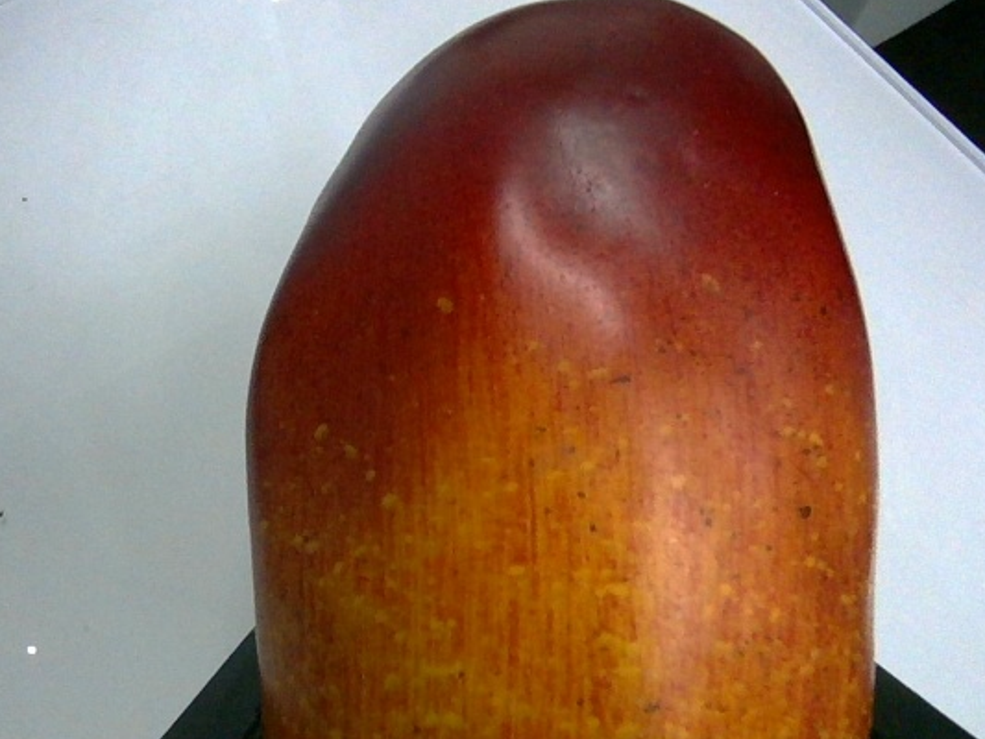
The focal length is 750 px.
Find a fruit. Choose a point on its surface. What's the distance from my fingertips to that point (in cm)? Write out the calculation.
Where the fingertips would meet: pixel (511, 587), depth ≈ 10.0 cm
Fruit: pixel (562, 435), depth ≈ 5.7 cm
Ahead = object depth − fingertip depth = 5.7 − 10.0 = -4.3 cm
Right of the fingertips ≈ 0.0 cm
Down from the fingertips ≈ -2.1 cm
Distance = √(ahead² + right² + down²) = √((-4.3)² + 0.0² + (-2.1)²) = 4.8 cm
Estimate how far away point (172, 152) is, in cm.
19.0
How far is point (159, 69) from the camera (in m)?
0.197
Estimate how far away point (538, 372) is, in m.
0.058
